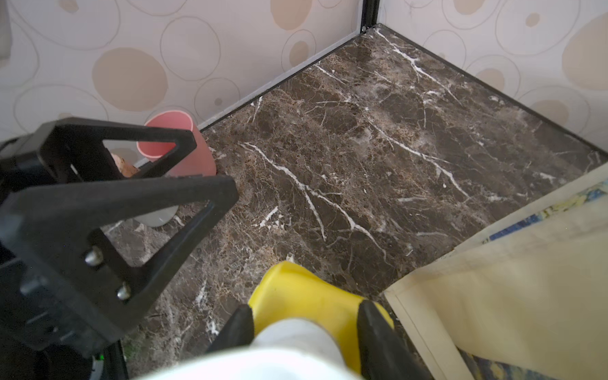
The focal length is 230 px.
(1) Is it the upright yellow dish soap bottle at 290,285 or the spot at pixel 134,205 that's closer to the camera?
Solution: spot at pixel 134,205
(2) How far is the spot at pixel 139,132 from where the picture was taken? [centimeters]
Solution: 16.7
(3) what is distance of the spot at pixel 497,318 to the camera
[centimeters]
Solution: 15.0
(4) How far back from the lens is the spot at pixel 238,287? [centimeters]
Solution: 31.8
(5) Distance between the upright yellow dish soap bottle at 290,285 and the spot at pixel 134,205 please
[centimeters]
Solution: 7.8
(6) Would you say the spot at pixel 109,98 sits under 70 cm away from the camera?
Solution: yes
